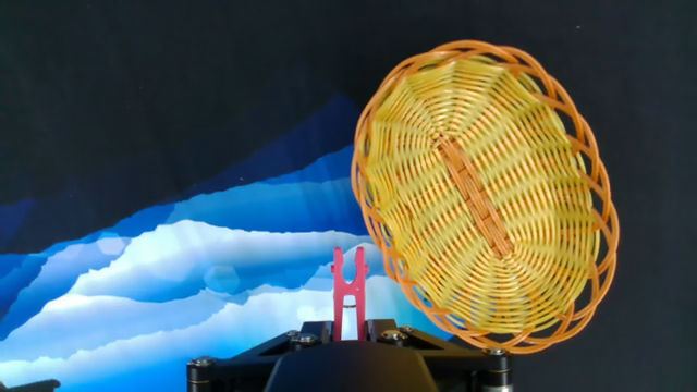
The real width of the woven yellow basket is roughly 14.6 centimetres.
